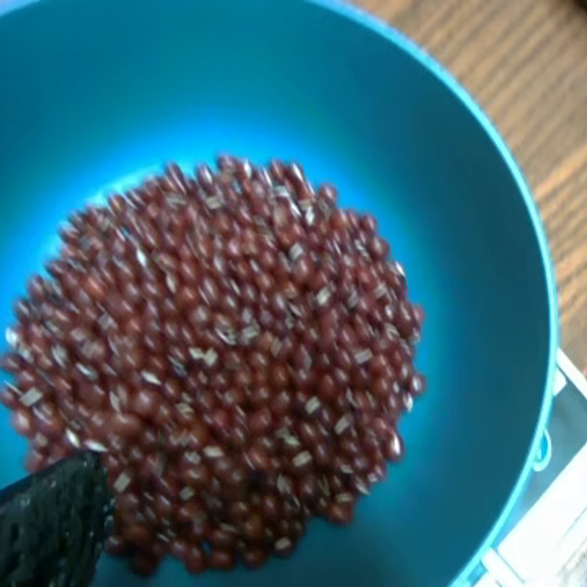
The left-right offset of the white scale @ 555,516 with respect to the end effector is 7.0cm to the right.
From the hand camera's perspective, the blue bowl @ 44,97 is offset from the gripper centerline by 5.7cm up.
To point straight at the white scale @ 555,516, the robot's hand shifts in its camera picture down.
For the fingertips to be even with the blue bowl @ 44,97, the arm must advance 8.9cm.
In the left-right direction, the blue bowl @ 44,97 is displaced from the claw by 9.3cm to the left.
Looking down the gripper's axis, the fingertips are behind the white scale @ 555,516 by 7.2cm.
